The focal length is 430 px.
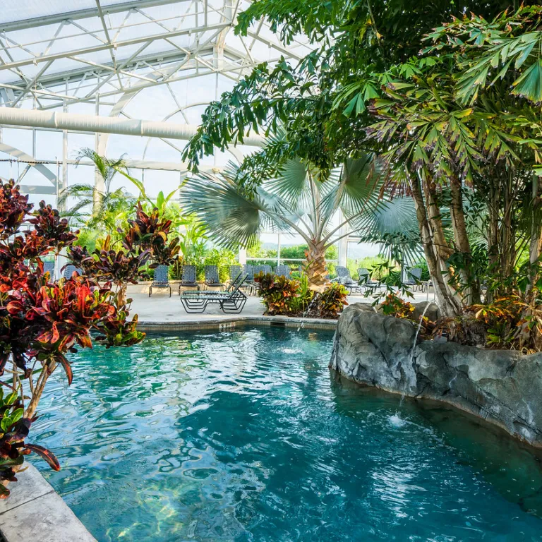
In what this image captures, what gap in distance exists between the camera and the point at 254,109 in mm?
4203

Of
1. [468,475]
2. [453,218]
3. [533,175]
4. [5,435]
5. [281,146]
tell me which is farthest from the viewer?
[281,146]

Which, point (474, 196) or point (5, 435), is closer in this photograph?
point (5, 435)

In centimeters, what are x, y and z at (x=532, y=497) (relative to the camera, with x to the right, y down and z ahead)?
(159, 138, 262)

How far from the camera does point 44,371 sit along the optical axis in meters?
1.68

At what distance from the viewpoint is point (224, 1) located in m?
11.6

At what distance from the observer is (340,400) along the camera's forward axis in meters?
4.27

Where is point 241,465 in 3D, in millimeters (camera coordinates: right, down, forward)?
(-198, 1316, 2906)

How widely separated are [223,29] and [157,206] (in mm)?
5616

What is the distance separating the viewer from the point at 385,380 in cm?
465

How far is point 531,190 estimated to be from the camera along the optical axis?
13.4 feet

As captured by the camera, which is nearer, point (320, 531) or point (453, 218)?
point (320, 531)

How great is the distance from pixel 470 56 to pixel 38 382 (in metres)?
2.80

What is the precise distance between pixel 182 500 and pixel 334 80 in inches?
166

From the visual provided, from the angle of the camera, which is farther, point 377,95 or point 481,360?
point 481,360

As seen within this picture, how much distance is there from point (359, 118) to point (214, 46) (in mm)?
12193

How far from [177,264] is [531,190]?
427 inches

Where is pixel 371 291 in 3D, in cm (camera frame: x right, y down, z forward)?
(120, 25, 514)

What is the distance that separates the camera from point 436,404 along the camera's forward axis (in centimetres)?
423

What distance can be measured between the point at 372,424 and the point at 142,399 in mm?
2122

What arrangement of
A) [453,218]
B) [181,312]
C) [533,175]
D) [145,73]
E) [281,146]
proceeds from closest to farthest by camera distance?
[533,175], [453,218], [281,146], [181,312], [145,73]

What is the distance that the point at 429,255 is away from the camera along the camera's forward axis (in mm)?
4609

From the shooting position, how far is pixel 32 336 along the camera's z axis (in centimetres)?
146
